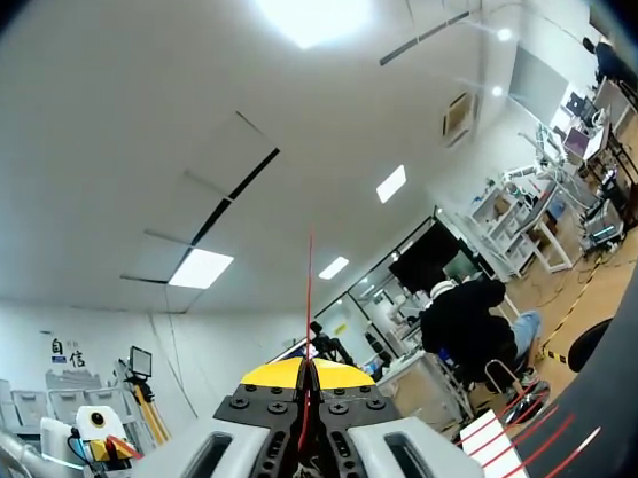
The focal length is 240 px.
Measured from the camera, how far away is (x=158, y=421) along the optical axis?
117.7cm

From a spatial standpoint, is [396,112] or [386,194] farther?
[386,194]

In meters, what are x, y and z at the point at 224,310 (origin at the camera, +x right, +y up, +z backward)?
(-1.510, -1.124, -3.534)

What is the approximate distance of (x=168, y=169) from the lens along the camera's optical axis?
4.568 ft

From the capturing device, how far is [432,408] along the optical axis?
1.817 m

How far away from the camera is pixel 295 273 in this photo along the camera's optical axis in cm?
401.0

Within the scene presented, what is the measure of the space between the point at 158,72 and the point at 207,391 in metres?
2.984

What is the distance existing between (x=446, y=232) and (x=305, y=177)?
4.764 ft

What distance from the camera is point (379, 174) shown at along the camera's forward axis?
318.0 centimetres

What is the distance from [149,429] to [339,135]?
2931mm

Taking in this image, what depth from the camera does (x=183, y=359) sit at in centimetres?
222.9

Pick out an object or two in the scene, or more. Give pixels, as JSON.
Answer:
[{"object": "tape strand", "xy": [309, 314]}]

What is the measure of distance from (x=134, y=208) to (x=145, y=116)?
0.711 metres

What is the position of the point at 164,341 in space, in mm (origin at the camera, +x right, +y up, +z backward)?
(-1788, -1161, -2203)

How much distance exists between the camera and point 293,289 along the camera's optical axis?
4527mm

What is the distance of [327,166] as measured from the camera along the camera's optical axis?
2468 millimetres

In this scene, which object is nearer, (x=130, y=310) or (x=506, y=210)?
(x=130, y=310)

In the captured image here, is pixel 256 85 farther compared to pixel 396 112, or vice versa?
pixel 396 112
